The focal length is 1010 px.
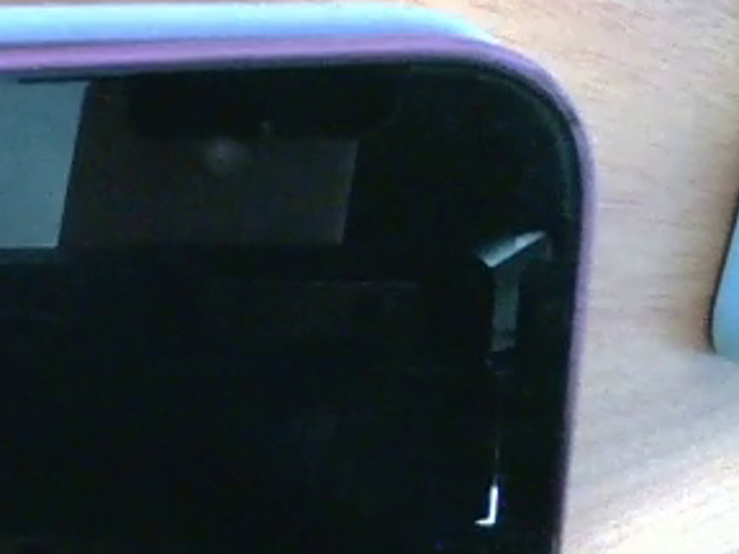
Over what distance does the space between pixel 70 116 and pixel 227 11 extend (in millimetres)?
38

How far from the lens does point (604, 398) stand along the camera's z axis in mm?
210

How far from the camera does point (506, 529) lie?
0.096 meters

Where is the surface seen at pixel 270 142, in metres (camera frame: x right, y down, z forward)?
(-0.009, -0.012, 0.088)

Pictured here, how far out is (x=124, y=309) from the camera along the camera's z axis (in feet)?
0.277

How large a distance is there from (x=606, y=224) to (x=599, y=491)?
0.195ft

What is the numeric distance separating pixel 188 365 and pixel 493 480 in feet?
0.100

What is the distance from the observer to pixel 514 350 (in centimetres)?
9.4

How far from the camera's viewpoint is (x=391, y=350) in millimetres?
91

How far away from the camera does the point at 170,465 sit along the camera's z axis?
8.7 centimetres

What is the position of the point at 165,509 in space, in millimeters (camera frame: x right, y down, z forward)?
(-18, 21, 88)

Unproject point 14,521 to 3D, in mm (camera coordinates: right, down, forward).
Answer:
(-31, 22, 84)

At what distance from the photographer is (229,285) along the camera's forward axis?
0.087 m

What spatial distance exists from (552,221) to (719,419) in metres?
0.183

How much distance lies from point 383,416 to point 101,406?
0.025m

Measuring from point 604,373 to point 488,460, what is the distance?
0.119 meters

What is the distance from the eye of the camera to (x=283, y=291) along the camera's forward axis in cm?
8.8

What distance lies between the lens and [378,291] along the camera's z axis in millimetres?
90
